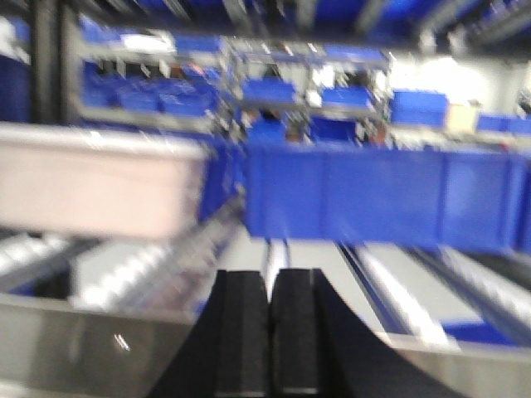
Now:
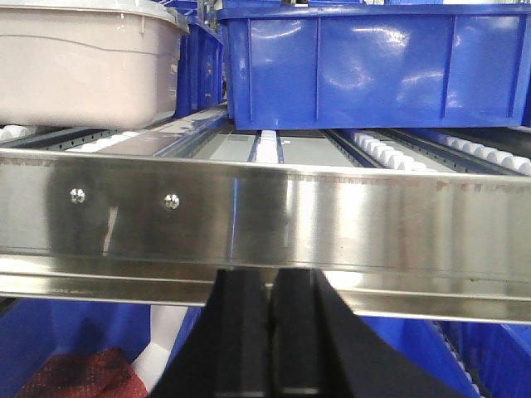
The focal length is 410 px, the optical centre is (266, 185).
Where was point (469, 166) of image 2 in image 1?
[465, 293]
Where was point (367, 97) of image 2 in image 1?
[369, 220]
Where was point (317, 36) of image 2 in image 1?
[324, 169]
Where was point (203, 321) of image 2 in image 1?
on the gripper
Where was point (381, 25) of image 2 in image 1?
[381, 163]
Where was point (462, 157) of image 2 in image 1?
[459, 283]
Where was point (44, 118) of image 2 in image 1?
[87, 234]
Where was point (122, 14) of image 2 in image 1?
[163, 157]
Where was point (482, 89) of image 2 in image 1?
[473, 219]
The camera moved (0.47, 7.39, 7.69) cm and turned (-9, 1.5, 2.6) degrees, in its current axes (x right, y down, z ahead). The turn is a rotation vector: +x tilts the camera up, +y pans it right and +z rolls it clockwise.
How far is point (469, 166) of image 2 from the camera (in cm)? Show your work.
Same point in image 1: (465, 293)
Lens distortion: small
Corrected for the turn = (465, 293) rotated by (9, -1.5, -2.6) degrees = (450, 217)
Parallax in y = 217 - 166 = 51 px
Pixels from centre = 217 - 185 = 32 px
Depth = (focal length · move down - pixels from centre · move ahead) / parallax = (410 · 7.39 - 32 · 7.69) / 51 = (3029.9 - 246.08) / 51 = 2783.82 / 51 = 54.6 cm
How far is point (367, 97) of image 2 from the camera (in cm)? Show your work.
Same point in image 1: (369, 220)
Lens distortion: small
Corrected for the turn = (369, 220) rotated by (9, -1.5, -2.6) degrees = (358, 151)
Parallax in y = 151 - 97 = 54 px
Pixels from centre = 151 - 185 = -34 px
Depth = (focal length · move down - pixels from centre · move ahead) / parallax = (410 · 7.39 - (-34) · 7.69) / 54 = (3029.9 - (-261.46)) / 54 = 3291.36 / 54 = 61.0 cm
